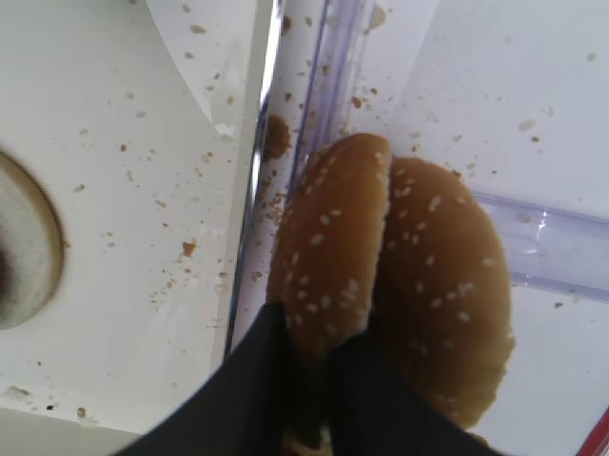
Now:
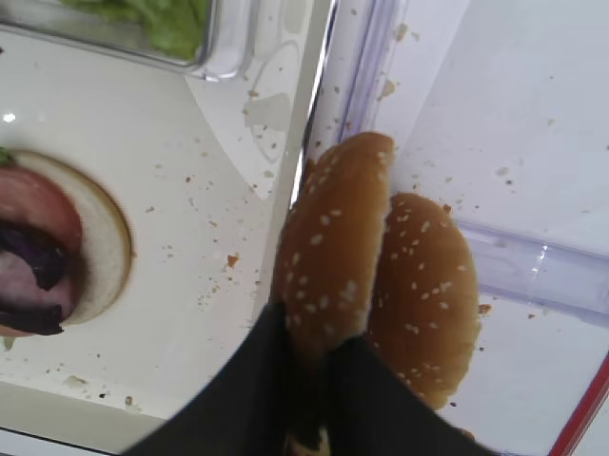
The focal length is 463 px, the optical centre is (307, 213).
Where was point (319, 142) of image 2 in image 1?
[289, 95]
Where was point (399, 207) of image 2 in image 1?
[397, 177]
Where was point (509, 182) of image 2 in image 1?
[535, 140]
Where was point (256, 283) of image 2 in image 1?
[220, 275]
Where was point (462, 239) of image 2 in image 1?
[486, 220]
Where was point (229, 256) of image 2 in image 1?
[185, 244]
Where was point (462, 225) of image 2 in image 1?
[478, 197]
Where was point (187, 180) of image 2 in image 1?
[123, 148]
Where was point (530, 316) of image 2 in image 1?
[557, 305]
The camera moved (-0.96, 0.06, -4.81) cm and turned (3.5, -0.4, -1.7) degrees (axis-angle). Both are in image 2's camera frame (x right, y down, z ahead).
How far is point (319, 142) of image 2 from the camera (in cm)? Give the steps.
In image 1: (289, 95)
Lens distortion: small
Without the rotation = (289, 95) rotated by (-3.5, 0.4, 1.7) degrees = (296, 124)
Disparity in x = 296 - 319 = -23 px
Pixels from centre = 296 - 307 = -11 px
Depth = (focal length * move right - pixels from centre * move ahead) / disparity = (463 * (-0.96) - (-11) * (-4.81)) / (-23) = (-444.48 - 52.91) / (-23) = -497.39 / (-23) = 21.6 cm
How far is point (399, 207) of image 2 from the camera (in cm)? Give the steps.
In image 1: (397, 177)
Lens distortion: small
Without the rotation = (397, 177) rotated by (-3.5, 0.4, 1.7) degrees = (401, 208)
Disparity in x = 401 - 399 = 2 px, too small to triangulate
Depth by eye: about 18.1 cm
